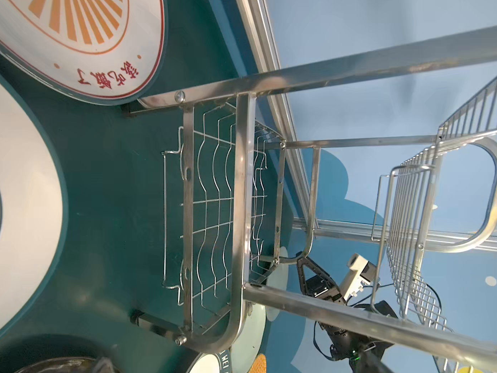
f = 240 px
Operator: How big is the gap between the gripper tips and the orange sunburst @ (81, 17)?
(1) 7 centimetres
(2) 14 centimetres
(3) 4 centimetres
(4) 27 centimetres
Robot: 4
